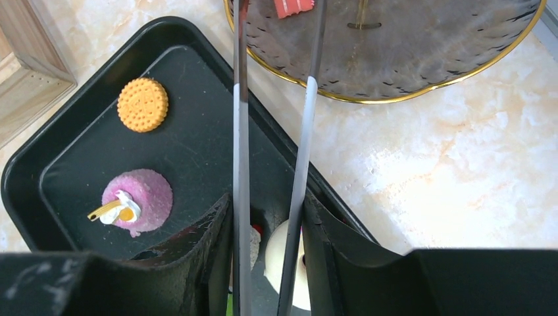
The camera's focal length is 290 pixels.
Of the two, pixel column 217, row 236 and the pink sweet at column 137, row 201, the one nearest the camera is pixel column 217, row 236.
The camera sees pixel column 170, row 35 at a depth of 24.7 centimeters.
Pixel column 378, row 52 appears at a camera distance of 22.5 centimeters.
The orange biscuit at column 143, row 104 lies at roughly 25.0 centimeters from the camera.
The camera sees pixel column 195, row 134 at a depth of 25.3 centimeters.
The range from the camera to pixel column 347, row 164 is 22.8 centimeters.
